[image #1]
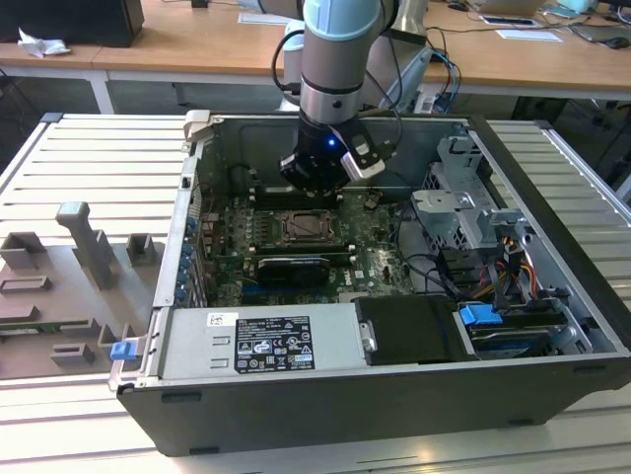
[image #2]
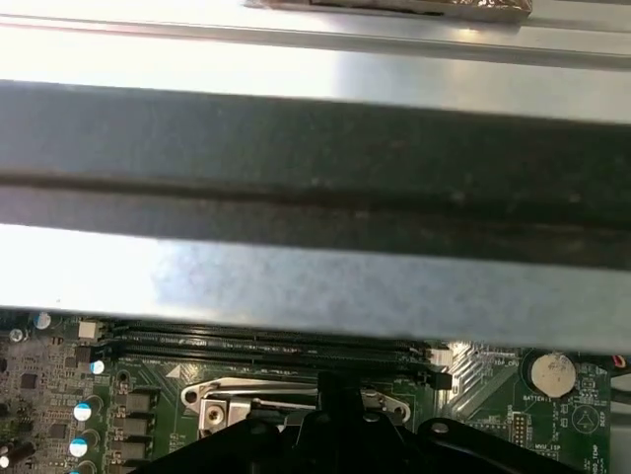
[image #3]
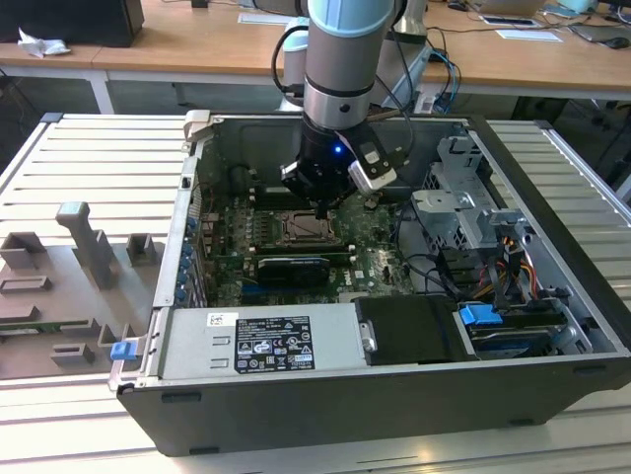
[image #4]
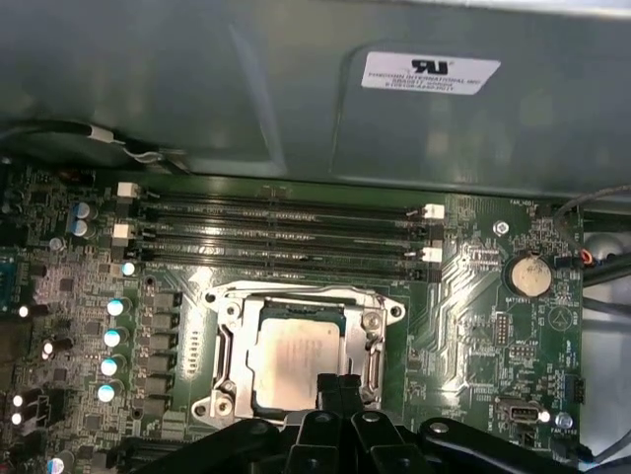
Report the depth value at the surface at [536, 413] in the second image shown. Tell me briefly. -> Around 17.6 cm.
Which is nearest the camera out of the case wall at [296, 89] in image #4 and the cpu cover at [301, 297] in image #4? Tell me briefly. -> the case wall
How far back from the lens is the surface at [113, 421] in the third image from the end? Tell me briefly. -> 17.4 cm or so.
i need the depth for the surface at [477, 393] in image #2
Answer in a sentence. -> That's 17.6 cm.
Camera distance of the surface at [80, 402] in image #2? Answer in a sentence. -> That's 17.5 cm.
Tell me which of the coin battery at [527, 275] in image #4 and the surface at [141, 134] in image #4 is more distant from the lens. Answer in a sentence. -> The coin battery at [527, 275] in image #4 sits farther back.
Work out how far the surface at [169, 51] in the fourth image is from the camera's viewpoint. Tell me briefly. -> 9.5 cm, roughly.
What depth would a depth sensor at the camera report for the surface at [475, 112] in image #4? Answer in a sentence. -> The camera is 11.2 cm from the surface at [475, 112] in image #4.
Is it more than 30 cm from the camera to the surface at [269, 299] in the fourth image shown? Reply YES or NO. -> NO
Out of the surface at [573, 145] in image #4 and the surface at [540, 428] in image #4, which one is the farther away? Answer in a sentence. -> The surface at [540, 428] in image #4 sits farther back.
